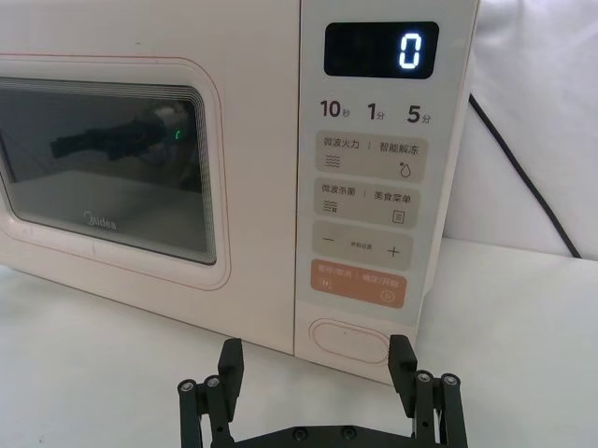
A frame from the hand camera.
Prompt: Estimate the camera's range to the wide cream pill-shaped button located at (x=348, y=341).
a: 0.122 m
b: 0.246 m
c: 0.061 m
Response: b

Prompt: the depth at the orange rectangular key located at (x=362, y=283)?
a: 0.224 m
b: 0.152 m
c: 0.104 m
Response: a

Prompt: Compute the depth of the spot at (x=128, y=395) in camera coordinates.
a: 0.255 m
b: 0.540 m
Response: a

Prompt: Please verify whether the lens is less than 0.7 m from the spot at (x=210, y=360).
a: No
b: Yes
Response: b

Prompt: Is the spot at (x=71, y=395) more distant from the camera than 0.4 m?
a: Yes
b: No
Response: b

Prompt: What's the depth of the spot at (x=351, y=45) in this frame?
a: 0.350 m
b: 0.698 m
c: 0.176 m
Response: c

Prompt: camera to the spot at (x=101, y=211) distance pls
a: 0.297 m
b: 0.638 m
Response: a

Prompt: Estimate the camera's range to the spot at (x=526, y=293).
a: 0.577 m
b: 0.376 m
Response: b

